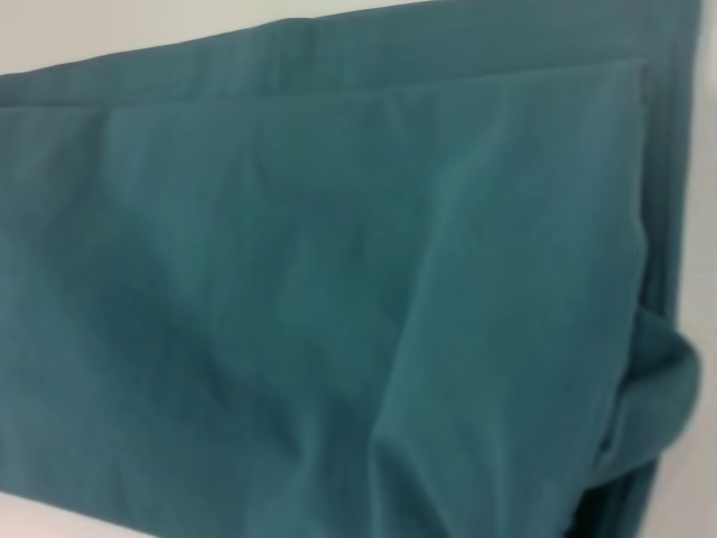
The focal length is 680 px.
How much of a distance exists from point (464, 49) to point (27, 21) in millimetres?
281

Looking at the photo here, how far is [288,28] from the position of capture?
0.327m

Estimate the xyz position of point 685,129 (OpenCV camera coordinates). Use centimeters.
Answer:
(11.3, -5.0, 24.1)

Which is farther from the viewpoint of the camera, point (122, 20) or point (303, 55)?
point (122, 20)

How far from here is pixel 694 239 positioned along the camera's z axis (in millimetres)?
233

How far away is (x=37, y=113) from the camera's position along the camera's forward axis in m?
0.371

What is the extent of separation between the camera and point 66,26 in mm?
396

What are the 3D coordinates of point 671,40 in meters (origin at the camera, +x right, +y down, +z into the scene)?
(0.114, -0.086, 0.254)

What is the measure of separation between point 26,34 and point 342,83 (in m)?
0.225

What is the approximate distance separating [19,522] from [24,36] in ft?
0.918

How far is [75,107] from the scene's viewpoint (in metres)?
0.364

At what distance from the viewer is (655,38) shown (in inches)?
10.11

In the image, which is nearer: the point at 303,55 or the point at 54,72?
the point at 303,55

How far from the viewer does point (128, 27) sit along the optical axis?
374mm

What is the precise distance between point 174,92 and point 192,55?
0.072ft

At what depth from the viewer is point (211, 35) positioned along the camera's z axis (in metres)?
0.347

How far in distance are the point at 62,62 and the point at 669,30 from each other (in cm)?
31.3

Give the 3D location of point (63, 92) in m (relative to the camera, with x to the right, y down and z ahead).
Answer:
(-0.165, -0.098, 0.375)

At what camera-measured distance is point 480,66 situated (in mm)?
282
